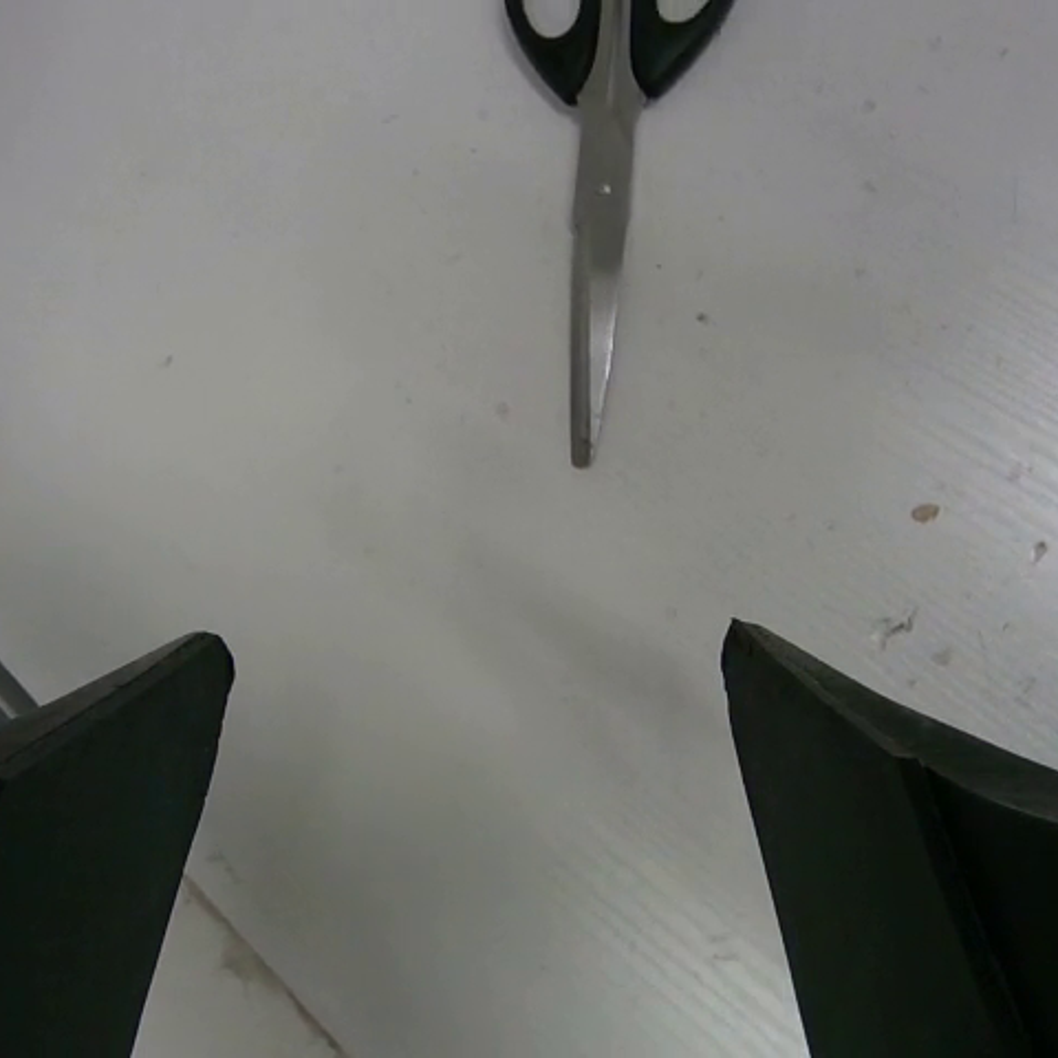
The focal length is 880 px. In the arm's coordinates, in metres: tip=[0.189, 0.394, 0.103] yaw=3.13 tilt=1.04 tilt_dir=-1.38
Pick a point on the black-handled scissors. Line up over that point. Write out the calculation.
Black-handled scissors: pixel (620, 56)
Spot straight below the gripper: (588, 647)
Offset right in the image ≈ 0.016 m
Offset up in the image ≈ 0.152 m
Image right, in the arm's axes = (cos(yaw), sin(yaw)) = (cos(3.13), sin(3.13)) = (-1.000, 0.012)
Image up, in the arm's axes = (-sin(yaw), cos(yaw)) = (-0.012, -1.000)
Move = offset right × image right + offset up × image up = 0.016 × (-1.000, 0.012) + 0.152 × (-0.012, -1.000) = (-0.018, -0.152) m
Target = tip + move = (0.189, 0.394) + (-0.018, -0.152) = (0.171, 0.242) m
Distance to move = √((-0.018)² + (-0.152)²) = 0.153 m
Lined up to begin with (within 0.02 m)? 0.153 ≥ 0.02, so no
